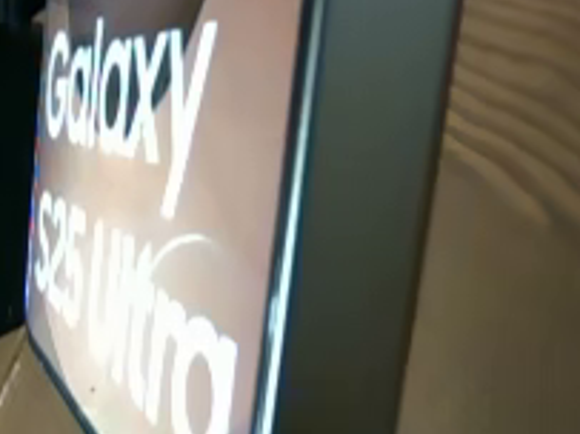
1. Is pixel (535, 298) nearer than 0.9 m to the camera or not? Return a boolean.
true
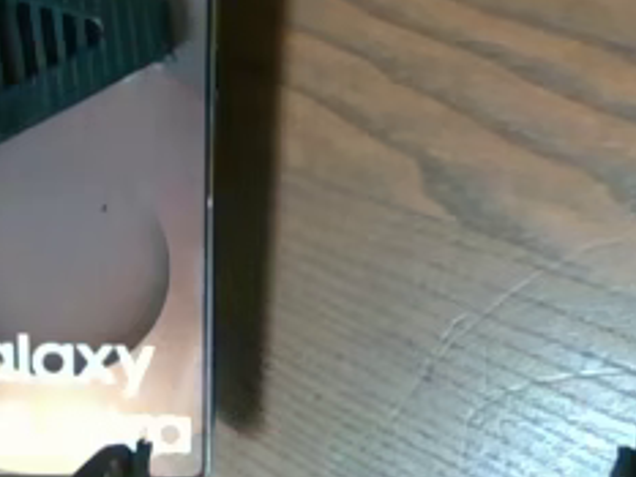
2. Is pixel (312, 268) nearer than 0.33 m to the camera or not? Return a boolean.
true
